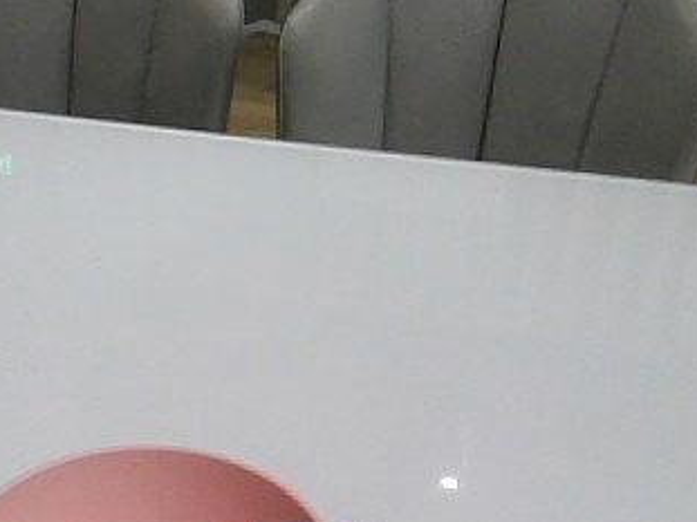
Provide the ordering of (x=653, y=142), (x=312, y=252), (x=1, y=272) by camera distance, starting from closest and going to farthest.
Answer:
(x=1, y=272) < (x=312, y=252) < (x=653, y=142)

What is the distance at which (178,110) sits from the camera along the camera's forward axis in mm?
1291

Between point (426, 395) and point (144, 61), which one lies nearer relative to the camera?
point (426, 395)

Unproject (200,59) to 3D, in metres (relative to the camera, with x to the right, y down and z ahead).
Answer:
(-0.168, -0.229, 1.255)

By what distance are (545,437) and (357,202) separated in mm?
296

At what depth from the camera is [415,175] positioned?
2.849ft

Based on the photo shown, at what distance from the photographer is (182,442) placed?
1.736ft

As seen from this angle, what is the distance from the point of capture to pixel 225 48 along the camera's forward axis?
4.074 ft

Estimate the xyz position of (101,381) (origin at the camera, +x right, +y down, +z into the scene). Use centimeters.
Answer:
(-13.0, 6.4, 57.1)

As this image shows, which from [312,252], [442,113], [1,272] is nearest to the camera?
[1,272]

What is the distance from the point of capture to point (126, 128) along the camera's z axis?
3.016ft

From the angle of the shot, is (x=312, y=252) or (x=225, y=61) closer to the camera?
(x=312, y=252)

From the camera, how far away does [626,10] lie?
122.1 cm

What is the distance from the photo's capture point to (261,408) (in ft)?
1.845

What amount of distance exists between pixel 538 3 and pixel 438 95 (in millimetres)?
142

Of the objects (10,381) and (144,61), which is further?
(144,61)

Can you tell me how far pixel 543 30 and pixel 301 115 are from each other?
278 millimetres

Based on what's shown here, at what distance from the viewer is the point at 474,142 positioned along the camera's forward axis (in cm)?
131.2

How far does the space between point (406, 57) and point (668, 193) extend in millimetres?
479

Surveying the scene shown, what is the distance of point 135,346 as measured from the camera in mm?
607

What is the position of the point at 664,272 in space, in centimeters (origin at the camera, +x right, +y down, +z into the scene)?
(20.2, 0.8, 75.0)

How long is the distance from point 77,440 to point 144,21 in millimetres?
886

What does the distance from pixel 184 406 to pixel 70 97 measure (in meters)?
0.913
